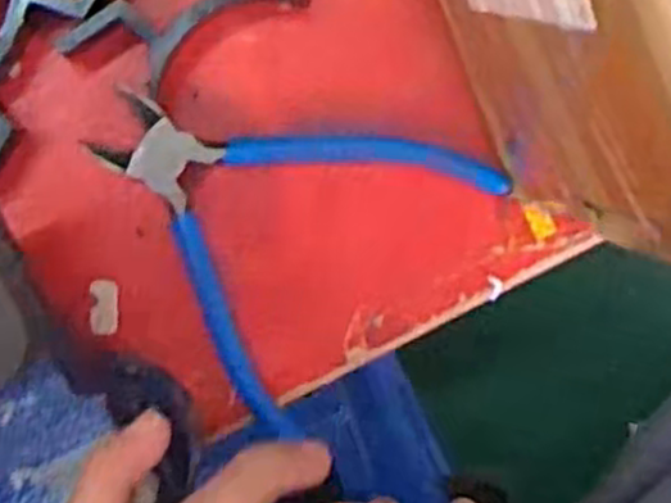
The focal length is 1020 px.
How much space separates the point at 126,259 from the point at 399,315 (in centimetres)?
10.7

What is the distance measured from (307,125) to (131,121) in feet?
0.222

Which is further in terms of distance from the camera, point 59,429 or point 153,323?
point 153,323

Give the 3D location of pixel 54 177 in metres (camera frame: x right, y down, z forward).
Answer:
(-0.105, -0.027, 0.372)

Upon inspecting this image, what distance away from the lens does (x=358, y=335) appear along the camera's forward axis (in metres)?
0.393

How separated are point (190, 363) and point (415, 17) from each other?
15.6 cm

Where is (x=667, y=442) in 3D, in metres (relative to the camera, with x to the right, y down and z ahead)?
(0.210, 0.120, 0.669)

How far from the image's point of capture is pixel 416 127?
0.398 metres

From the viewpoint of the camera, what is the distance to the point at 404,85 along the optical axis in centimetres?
39.4

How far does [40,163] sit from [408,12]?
0.491 feet

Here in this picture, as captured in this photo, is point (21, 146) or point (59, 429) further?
point (21, 146)

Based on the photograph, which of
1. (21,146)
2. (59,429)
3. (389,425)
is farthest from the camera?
(389,425)

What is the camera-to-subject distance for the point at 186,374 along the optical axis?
0.385 m

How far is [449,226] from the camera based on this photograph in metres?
0.394

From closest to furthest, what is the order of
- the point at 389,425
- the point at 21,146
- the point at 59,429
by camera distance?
the point at 59,429 < the point at 21,146 < the point at 389,425

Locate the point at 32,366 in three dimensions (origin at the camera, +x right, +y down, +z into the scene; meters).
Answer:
(-0.091, 0.035, 0.302)

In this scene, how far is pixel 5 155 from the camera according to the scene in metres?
0.366

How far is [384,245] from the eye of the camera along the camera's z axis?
0.392 metres

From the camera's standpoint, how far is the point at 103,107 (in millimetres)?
369

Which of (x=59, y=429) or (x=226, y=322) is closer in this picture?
(x=59, y=429)

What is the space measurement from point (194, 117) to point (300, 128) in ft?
0.138

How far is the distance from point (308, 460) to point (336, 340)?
4.02 inches

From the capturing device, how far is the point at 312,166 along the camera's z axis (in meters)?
0.382
